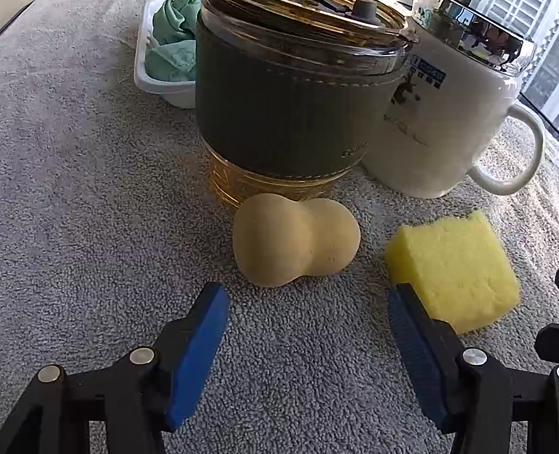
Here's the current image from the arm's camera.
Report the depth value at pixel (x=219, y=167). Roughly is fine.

153 mm

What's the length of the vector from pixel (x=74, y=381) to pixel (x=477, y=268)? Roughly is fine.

169 mm

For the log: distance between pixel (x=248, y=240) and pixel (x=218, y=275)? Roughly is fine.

29 mm

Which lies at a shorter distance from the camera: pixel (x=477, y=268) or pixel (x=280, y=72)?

Pixel (x=280, y=72)

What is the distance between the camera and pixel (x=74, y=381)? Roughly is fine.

69 mm

